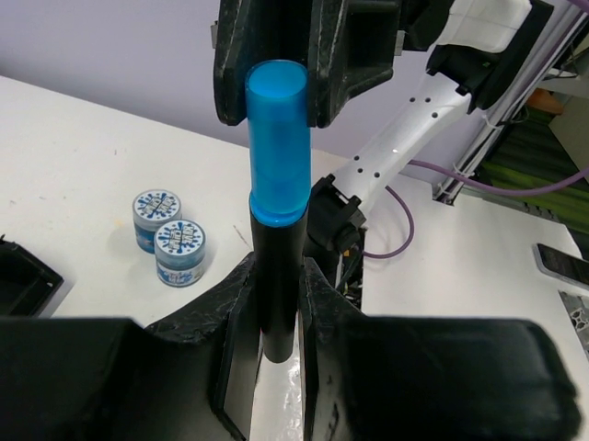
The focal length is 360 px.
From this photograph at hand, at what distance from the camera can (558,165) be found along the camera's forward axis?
2921 mm

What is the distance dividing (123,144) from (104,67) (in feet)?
0.608

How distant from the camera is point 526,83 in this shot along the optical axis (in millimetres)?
575

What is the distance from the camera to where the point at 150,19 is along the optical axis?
0.635m

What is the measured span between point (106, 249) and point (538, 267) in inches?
29.94

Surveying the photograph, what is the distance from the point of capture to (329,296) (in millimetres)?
97

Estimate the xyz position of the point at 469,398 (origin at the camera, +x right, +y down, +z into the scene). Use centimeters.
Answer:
(1.5, 1.5, 3.0)

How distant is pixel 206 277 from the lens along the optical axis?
1.686ft

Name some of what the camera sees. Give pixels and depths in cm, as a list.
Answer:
- blue cap (276, 138): 8.1 cm
- highlighter (275, 216): 9.5 cm

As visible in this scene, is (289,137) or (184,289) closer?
(289,137)

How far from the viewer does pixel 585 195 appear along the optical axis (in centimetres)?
270.4

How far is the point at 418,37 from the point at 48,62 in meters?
0.779

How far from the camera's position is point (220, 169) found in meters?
0.677

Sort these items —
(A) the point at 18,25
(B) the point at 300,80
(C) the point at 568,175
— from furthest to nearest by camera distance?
(C) the point at 568,175
(A) the point at 18,25
(B) the point at 300,80

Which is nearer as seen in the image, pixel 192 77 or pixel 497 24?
pixel 497 24

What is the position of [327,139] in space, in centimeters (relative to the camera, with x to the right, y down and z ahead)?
(6.8, -17.7, 75.6)

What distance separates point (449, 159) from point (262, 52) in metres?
0.718

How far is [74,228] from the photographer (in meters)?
0.517
